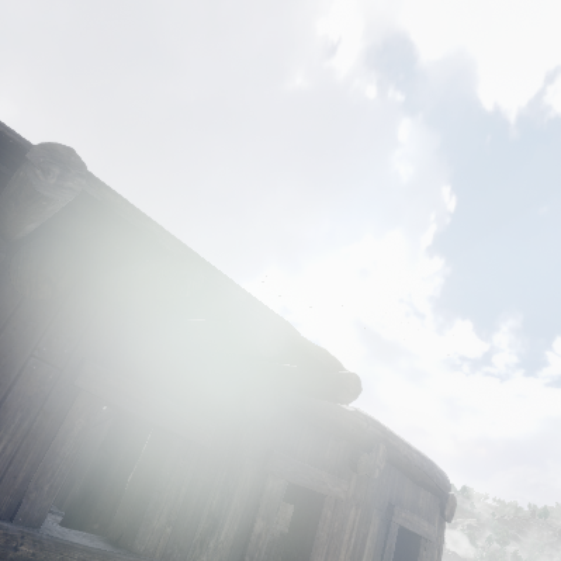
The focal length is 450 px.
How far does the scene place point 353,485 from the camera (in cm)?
525

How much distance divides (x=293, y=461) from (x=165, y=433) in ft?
4.71

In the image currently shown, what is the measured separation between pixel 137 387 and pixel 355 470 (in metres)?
3.02

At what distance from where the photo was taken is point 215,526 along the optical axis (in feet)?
12.5

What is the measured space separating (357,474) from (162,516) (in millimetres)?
2700

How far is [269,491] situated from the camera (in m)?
4.29

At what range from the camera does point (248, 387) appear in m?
4.29

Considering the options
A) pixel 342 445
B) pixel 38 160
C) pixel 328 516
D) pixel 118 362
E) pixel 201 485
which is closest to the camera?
pixel 38 160

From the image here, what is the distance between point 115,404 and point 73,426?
32 cm

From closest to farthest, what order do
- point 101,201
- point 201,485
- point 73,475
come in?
point 101,201 < point 201,485 < point 73,475

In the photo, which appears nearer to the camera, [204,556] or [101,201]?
[101,201]

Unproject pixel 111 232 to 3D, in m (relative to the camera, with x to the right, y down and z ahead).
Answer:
(-0.96, -0.26, 2.60)

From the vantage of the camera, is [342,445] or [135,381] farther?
[342,445]

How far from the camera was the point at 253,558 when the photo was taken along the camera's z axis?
4.04m

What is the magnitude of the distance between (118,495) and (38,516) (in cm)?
268

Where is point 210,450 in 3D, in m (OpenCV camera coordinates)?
(-0.63, 1.55, 3.95)

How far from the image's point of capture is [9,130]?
2.07 m

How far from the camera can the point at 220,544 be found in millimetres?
3862

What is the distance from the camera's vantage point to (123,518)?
139 inches

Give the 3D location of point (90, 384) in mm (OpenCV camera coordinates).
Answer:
(-1359, 764, 3206)

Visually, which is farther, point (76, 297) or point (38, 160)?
point (76, 297)

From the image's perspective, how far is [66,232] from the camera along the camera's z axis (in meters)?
2.99

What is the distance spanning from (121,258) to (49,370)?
967mm
